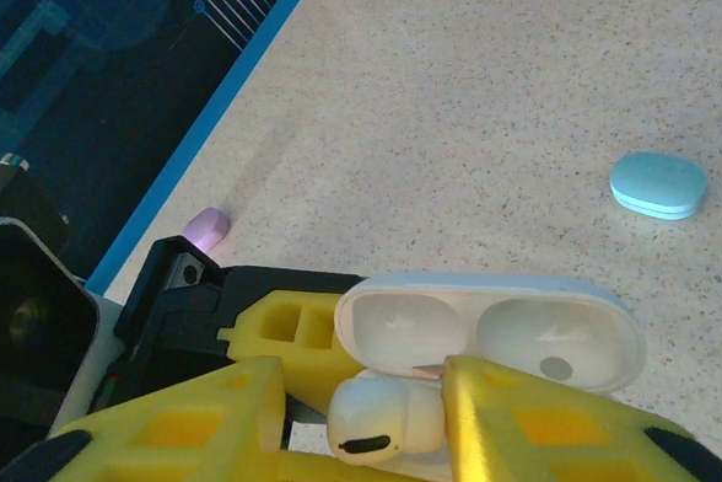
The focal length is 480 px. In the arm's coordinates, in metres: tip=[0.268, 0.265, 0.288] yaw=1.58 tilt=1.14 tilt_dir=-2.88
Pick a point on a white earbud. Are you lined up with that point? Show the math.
White earbud: at (382, 417)
Going straight down, the gripper lands at: (366, 382)
Gap right in the picture ≈ 0.003 m
Gap up in the picture ≈ -0.006 m
Picture right, in the arm's axes = (cos(yaw), sin(yaw)) = (cos(1.58), sin(1.58)) = (-0.009, 1.000)
Picture up, in the arm's axes = (-sin(yaw), cos(yaw)) = (-1.000, -0.009)
Move = gap right × picture right + gap up × picture up = 0.003 × (-0.009, 1.000) + (-0.006) × (-1.000, -0.009) = (0.006, 0.003) m
Target = tip + move = (0.268, 0.265) + (0.006, 0.003) = (0.274, 0.268) m
Distance to move = √(0.006² + 0.003²) = 0.007 m
Lined up (within 0.02 m)? 0.007 < 0.02, so yes
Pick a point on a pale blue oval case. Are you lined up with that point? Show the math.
Pale blue oval case: at (657, 185)
Going straight down, the gripper lands at: (366, 382)
Gap right in the picture ≈ 0.100 m
Gap up in the picture ≈ 0.172 m
Picture right, in the arm's axes = (cos(yaw), sin(yaw)) = (cos(1.58), sin(1.58)) = (-0.009, 1.000)
Picture up, in the arm's axes = (-sin(yaw), cos(yaw)) = (-1.000, -0.009)
Move = gap right × picture right + gap up × picture up = 0.100 × (-0.009, 1.000) + 0.172 × (-1.000, -0.009) = (-0.173, 0.098) m
Target = tip + move = (0.268, 0.265) + (-0.173, 0.098) = (0.095, 0.363) m
Distance to move = √((-0.173)² + 0.098²) = 0.199 m
Lined up (within 0.02 m)? 0.199 ≥ 0.02, so no
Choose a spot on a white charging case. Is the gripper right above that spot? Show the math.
White charging case: at (556, 328)
Going straight down, the gripper lands at: (366, 382)
Gap right in the picture ≈ 0.036 m
Gap up in the picture ≈ 0.007 m
Picture right, in the arm's axes = (cos(yaw), sin(yaw)) = (cos(1.58), sin(1.58)) = (-0.009, 1.000)
Picture up, in the arm's axes = (-sin(yaw), cos(yaw)) = (-1.000, -0.009)
Move = gap right × picture right + gap up × picture up = 0.036 × (-0.009, 1.000) + 0.007 × (-1.000, -0.009) = (-0.007, 0.036) m
Target = tip + move = (0.268, 0.265) + (-0.007, 0.036) = (0.261, 0.301) m
Distance to move = √((-0.007)² + 0.036²) = 0.037 m
Lined up (within 0.02 m)? 0.037 ≥ 0.02, so no
